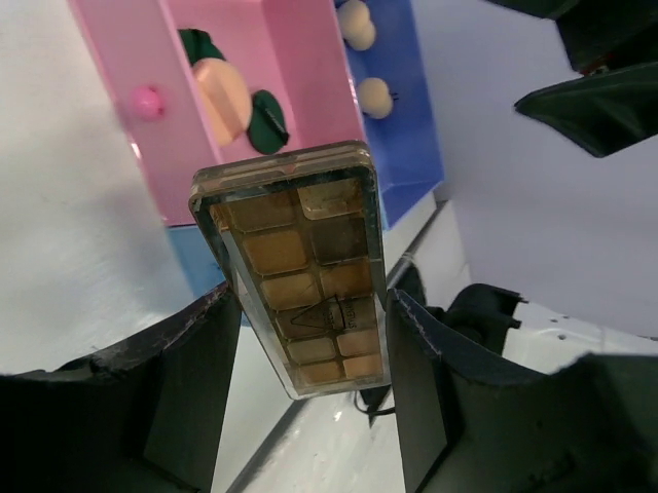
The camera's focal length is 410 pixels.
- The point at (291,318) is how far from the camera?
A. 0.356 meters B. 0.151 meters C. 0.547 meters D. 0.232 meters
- B
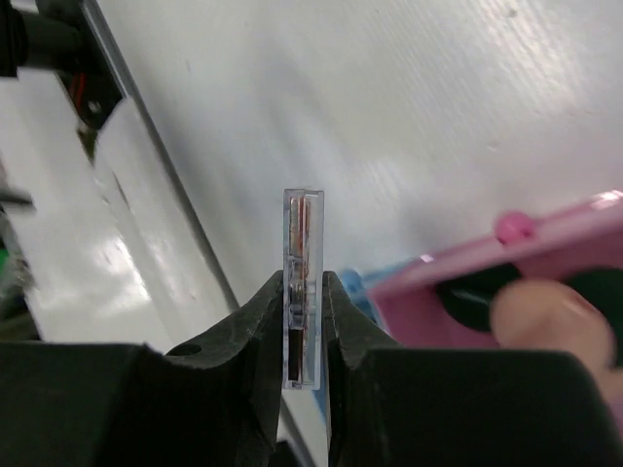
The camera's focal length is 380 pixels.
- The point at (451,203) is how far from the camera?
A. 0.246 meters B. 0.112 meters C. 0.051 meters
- A
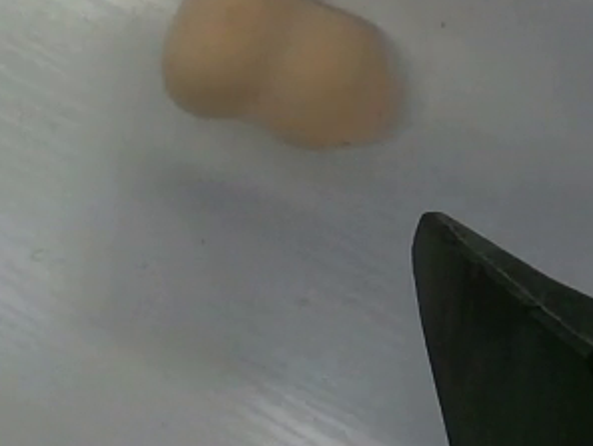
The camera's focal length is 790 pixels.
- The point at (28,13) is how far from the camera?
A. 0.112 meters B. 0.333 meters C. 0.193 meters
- C
